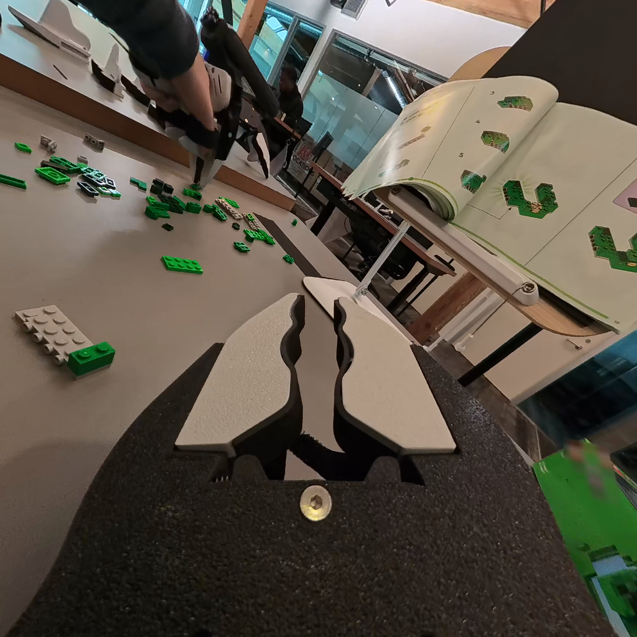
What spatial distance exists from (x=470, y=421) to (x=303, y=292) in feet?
1.00

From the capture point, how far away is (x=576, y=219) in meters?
0.27

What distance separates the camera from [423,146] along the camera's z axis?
296mm

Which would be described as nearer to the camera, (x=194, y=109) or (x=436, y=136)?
(x=436, y=136)

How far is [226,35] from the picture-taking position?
0.31 meters

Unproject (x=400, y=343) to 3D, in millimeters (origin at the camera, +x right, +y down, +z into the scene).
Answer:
(29, 9, 95)

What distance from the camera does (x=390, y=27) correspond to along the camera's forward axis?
3868 mm

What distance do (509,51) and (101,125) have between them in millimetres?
537

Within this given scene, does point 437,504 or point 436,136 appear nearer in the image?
point 437,504

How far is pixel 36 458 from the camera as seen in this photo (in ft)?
0.34

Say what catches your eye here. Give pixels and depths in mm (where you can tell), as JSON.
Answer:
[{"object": "green box", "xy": [596, 517]}, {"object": "open instruction booklet", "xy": [500, 165], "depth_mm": 292}, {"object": "white stand", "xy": [330, 293]}]

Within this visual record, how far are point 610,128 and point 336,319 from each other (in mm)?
378

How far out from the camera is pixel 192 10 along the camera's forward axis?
16.343ft

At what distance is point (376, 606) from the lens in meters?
0.04

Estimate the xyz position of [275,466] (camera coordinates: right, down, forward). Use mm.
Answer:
(-25, 87, 157)

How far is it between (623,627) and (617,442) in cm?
356.6

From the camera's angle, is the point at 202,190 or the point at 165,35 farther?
the point at 202,190

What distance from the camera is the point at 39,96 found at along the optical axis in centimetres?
31.7
